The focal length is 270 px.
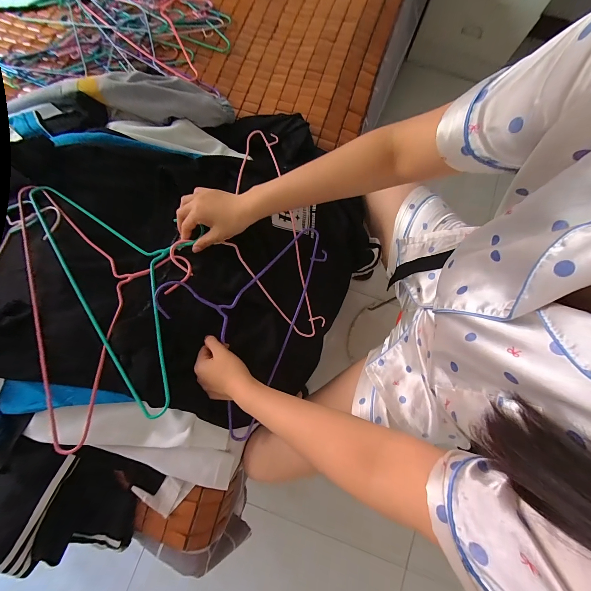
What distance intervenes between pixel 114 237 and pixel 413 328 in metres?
0.508

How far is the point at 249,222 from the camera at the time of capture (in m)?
0.410

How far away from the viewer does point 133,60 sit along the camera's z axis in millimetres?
608

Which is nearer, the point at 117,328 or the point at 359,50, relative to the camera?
the point at 117,328

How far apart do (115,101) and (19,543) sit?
71.6 centimetres

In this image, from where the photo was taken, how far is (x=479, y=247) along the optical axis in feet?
0.942

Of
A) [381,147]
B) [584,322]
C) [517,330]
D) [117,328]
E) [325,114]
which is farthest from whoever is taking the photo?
[325,114]

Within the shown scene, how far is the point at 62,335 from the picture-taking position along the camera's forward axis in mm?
406

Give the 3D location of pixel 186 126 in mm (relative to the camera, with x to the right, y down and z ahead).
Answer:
(-205, -317, 502)

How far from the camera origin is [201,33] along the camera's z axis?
647mm

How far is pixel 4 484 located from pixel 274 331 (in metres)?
0.450

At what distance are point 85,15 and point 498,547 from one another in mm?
1119

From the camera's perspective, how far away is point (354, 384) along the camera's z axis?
54.2 cm

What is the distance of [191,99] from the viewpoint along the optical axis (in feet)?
1.624

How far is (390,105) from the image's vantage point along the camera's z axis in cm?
139.6

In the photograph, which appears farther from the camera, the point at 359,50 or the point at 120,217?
the point at 359,50

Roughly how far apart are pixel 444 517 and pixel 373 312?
2.779ft

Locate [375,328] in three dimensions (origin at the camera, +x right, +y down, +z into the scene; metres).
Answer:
(0.302, 0.125, 1.007)

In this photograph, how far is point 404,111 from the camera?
144.3cm

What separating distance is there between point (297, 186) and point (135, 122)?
35.2cm

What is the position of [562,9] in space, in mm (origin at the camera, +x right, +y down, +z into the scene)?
(999, -1072, 1002)

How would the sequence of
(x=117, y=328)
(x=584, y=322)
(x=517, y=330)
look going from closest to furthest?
(x=584, y=322)
(x=517, y=330)
(x=117, y=328)

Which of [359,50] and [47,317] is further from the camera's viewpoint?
[359,50]
